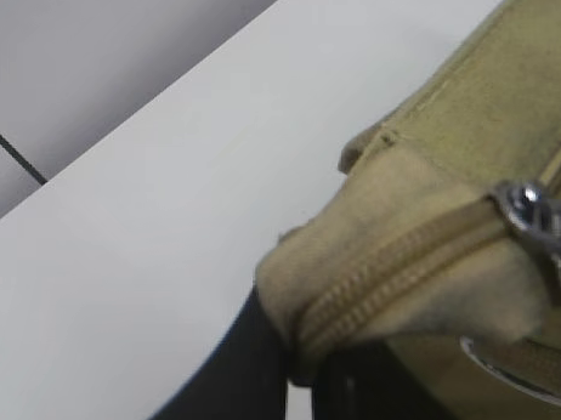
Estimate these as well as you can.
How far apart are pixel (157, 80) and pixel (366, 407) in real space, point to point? My estimate is 500 millimeters.
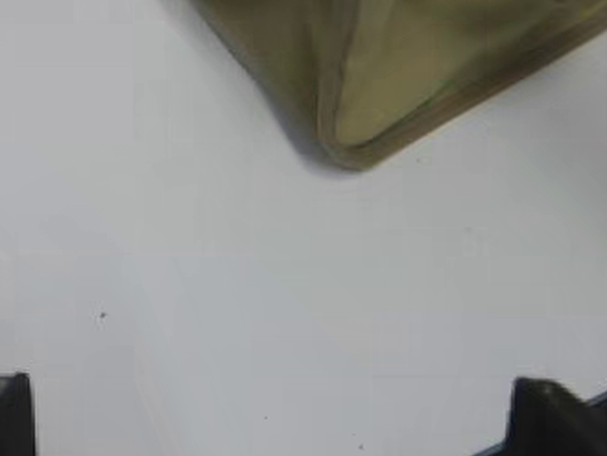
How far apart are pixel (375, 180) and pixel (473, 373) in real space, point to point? My estimate is 102 millimeters.
